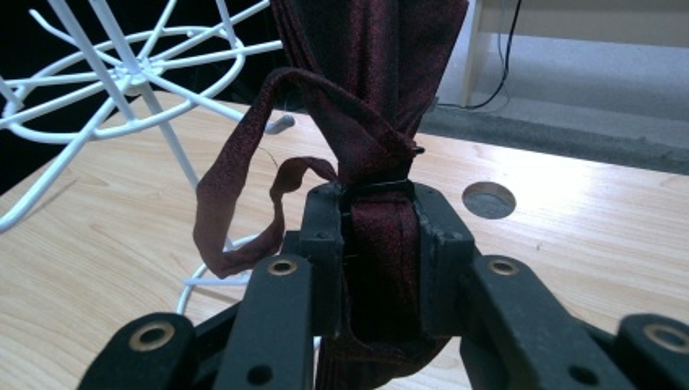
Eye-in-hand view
please estimate depth for point 342,363
Roughly is fine.
95 millimeters.
Point to the rack. Not visible? Then just say 'n/a'.
122,73
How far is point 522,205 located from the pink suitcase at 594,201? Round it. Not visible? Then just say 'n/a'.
n/a
